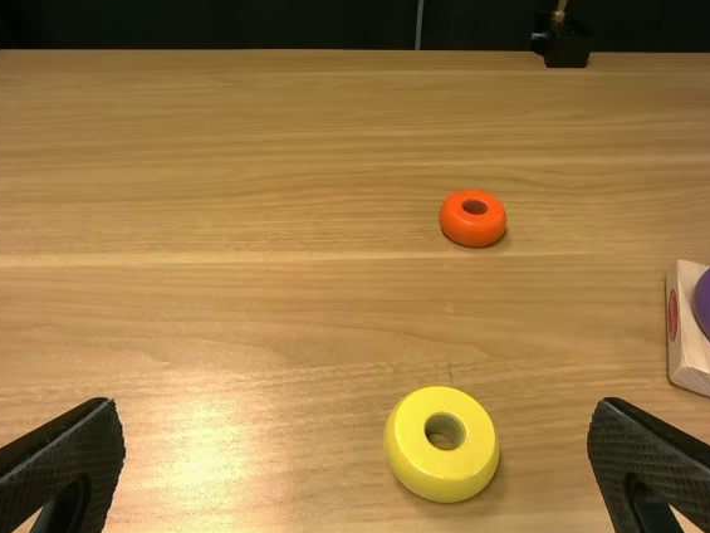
the spot at (214,39) observed depth: 57.7 centimeters
the spot at (461,228) observed depth: 31.3 centimeters
the spot at (383,150) observed depth: 40.8 centimeters
